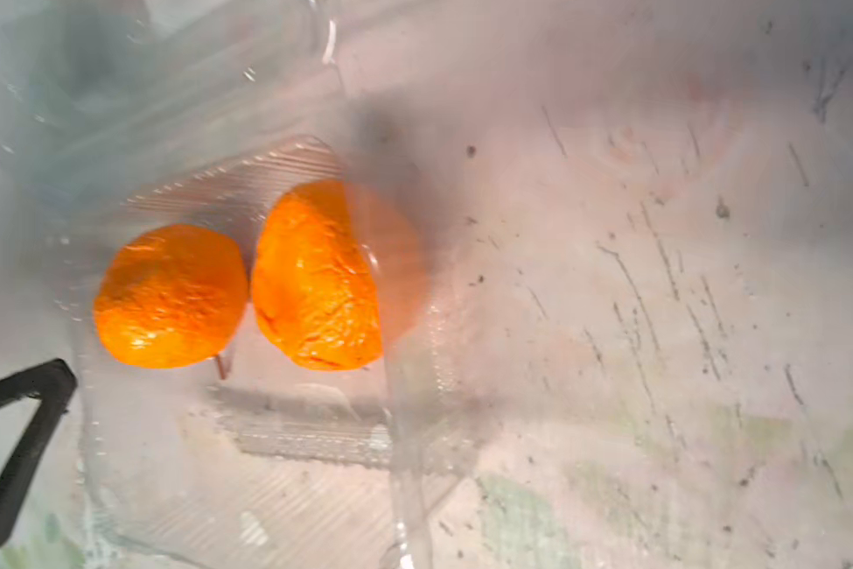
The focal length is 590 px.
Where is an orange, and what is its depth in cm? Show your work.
Pixel: (171, 295)
Opposite edges: (153, 230), (189, 365)
Size in pixels = √((189 − 153)² + (365 − 230)²) = 140 px
Real size ≈ 5.1 cm
Distance = focal length × real size / size in pixels = 590 × 5.1 / 140 = 21.5 cm
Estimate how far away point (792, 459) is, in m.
0.149
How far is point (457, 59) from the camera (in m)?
0.188
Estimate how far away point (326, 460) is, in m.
0.246
